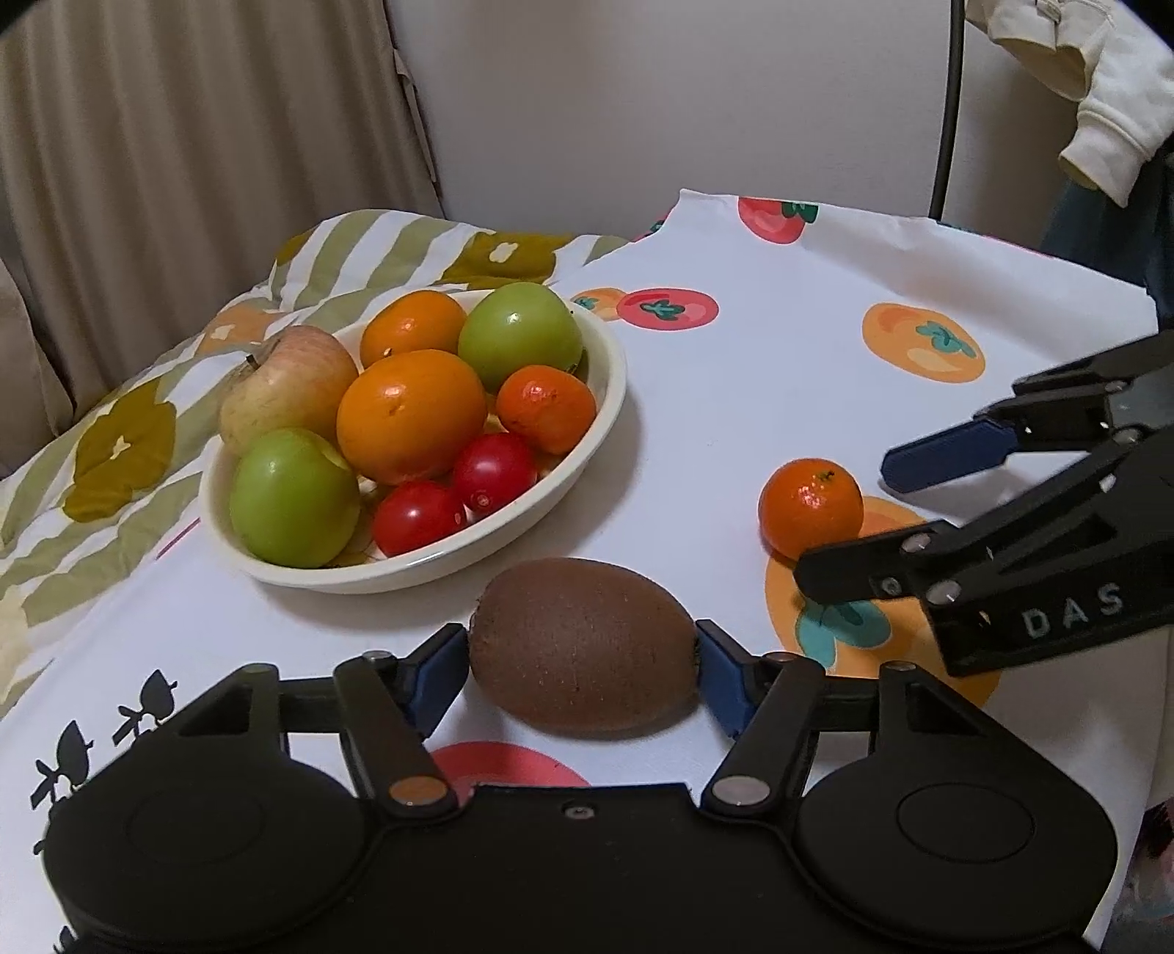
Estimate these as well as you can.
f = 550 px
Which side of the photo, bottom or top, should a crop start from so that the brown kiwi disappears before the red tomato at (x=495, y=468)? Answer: bottom
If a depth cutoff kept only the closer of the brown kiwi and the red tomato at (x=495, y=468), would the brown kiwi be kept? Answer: yes
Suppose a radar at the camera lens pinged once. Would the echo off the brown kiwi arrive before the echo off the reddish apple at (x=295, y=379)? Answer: yes
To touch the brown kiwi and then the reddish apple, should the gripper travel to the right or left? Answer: left
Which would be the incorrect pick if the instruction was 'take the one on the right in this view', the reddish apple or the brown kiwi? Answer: the reddish apple
